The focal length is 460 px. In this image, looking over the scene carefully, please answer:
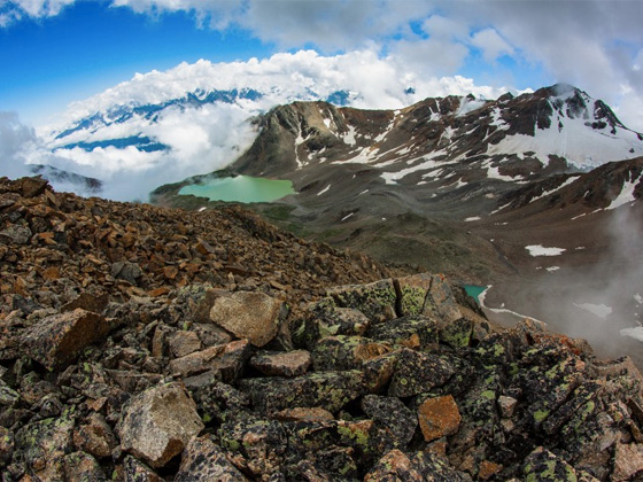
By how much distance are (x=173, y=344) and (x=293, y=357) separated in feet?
10.6

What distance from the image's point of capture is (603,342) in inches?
2894

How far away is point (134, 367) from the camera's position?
11.3 meters

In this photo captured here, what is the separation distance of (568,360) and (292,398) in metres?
7.07

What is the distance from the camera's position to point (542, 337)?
14014mm

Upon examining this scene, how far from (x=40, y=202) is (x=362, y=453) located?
72.9 ft

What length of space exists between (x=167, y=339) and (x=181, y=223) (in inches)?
718

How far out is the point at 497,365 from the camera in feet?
39.5

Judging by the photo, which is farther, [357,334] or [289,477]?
[357,334]

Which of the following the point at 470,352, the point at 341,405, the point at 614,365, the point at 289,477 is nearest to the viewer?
the point at 289,477

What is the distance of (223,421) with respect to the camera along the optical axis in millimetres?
9689

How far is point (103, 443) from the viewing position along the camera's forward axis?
29.6ft

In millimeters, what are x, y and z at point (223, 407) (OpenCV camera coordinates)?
(-2189, 3724, 10116)

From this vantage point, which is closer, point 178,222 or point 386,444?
point 386,444

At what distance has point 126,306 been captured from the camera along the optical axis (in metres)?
14.0

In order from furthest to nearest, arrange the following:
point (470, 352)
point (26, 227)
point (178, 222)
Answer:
point (178, 222)
point (26, 227)
point (470, 352)

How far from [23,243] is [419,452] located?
19638 mm

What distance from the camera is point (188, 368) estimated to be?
11.0m

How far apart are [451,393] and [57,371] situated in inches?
376

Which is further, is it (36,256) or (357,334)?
(36,256)

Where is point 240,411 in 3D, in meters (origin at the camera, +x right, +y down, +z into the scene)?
(-1.76, 3.70, 9.86)

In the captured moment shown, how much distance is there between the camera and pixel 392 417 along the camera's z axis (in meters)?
10.0

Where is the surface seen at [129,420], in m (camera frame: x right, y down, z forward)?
(-3.90, 3.65, 9.15)
